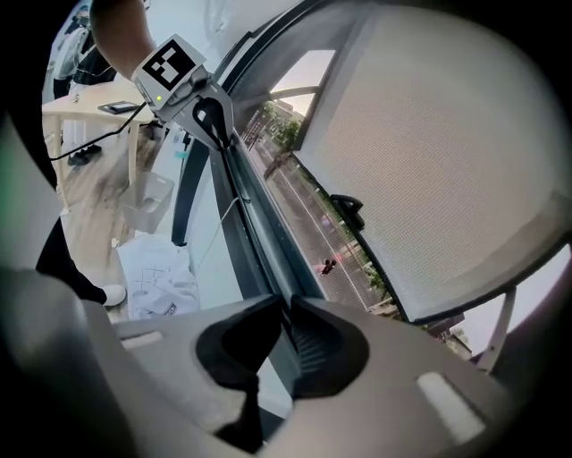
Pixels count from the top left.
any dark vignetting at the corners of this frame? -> Yes, the corners are black.
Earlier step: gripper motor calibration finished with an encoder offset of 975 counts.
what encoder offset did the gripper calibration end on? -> It ended on an offset of 975 counts.
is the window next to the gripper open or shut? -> The window is open, with its pane tilted outward.
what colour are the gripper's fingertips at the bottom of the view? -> Black
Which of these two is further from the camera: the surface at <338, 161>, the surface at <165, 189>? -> the surface at <165, 189>
